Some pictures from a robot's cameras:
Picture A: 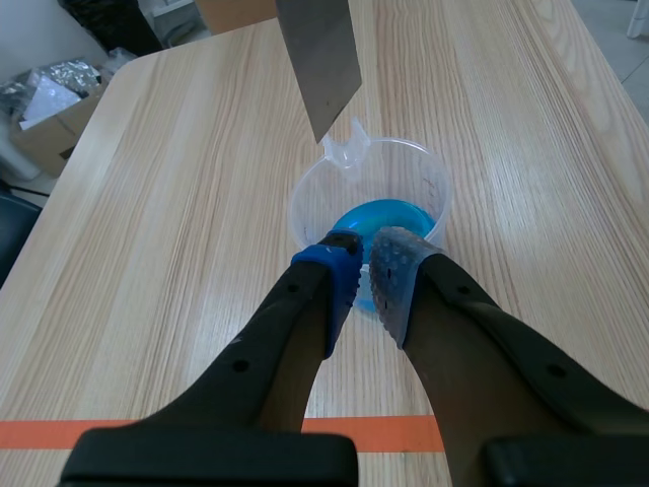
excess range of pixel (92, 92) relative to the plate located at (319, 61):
172 centimetres.
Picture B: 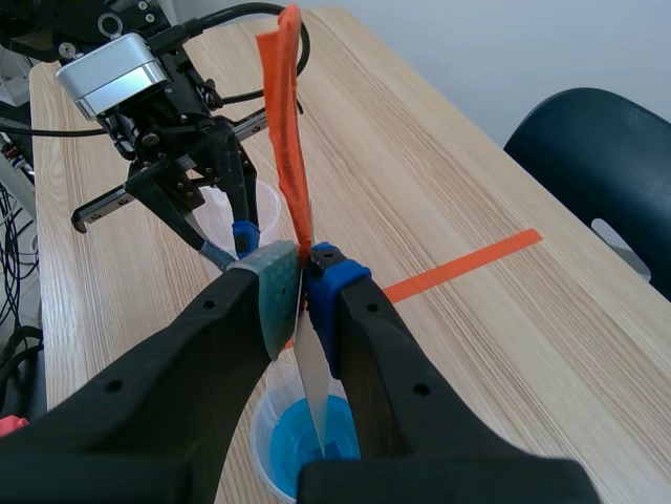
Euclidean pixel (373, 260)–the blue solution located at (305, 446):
22 centimetres.
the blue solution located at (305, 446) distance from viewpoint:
31 centimetres.
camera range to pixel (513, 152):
63 centimetres.
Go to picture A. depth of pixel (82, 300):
36 centimetres.
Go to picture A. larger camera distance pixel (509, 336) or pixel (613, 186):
Pixel (613, 186).
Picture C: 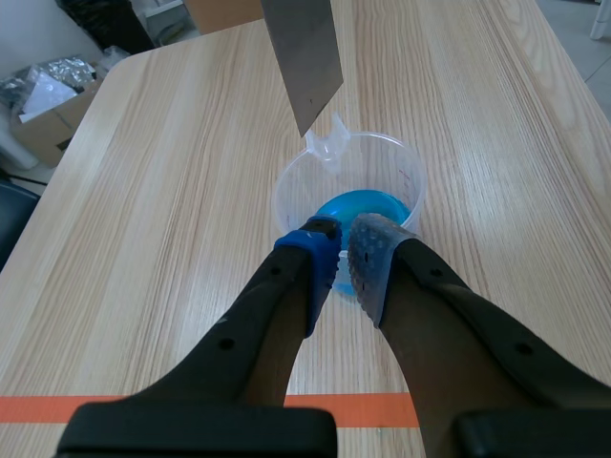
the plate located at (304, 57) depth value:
16 centimetres.
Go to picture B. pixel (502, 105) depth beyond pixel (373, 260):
53 centimetres.
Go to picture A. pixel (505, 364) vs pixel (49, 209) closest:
Pixel (505, 364).
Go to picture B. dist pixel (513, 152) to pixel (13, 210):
127 centimetres.
